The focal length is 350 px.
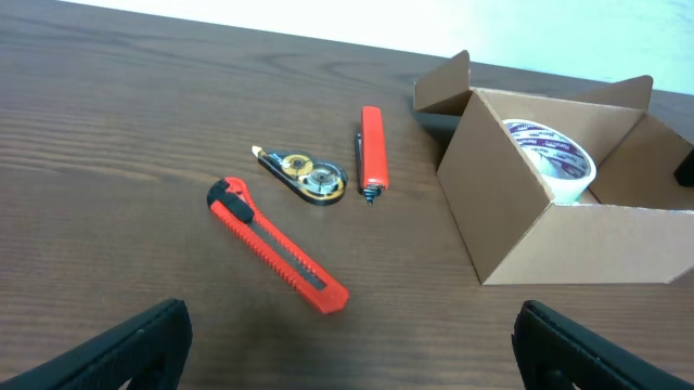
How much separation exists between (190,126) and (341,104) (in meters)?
0.18

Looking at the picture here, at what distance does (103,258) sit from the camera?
0.786 ft

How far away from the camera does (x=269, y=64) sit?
47.6 cm

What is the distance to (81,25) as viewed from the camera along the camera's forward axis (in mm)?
460

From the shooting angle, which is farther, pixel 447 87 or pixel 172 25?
pixel 172 25

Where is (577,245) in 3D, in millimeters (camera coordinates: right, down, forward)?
(165, 36, 254)

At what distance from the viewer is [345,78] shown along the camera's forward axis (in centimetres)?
48.8

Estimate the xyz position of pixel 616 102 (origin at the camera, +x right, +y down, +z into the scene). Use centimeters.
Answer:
(27.8, -9.8, 36.4)

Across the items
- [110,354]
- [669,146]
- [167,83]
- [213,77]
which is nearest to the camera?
[110,354]

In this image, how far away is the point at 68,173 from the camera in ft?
0.94

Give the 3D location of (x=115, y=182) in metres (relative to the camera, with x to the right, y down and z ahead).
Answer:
(-0.194, -0.011, 0.288)

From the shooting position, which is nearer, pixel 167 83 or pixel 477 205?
pixel 477 205

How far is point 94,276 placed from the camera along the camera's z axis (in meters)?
0.23

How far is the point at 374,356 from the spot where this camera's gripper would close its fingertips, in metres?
0.15

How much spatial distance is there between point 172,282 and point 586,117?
387mm

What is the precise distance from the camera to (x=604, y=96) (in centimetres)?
37.9

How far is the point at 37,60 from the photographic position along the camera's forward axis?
0.39 meters

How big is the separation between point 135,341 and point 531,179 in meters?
0.23

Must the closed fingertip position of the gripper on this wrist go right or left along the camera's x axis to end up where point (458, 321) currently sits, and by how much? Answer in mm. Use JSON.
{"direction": "right", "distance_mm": 79}

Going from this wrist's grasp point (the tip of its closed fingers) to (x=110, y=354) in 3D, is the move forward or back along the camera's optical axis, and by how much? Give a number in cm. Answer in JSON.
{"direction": "back", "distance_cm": 2.9}

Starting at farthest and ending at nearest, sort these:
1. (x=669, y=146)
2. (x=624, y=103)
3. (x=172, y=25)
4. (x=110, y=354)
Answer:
(x=172, y=25), (x=624, y=103), (x=669, y=146), (x=110, y=354)

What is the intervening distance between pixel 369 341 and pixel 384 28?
1.647ft

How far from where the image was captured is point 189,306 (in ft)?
0.75

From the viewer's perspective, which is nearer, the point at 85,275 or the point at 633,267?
the point at 85,275

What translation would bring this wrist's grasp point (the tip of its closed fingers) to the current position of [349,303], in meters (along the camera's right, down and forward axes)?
(0.000, 0.043, 0.154)

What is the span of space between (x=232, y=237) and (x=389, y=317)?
13.2 centimetres

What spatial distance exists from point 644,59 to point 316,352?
2.598 ft
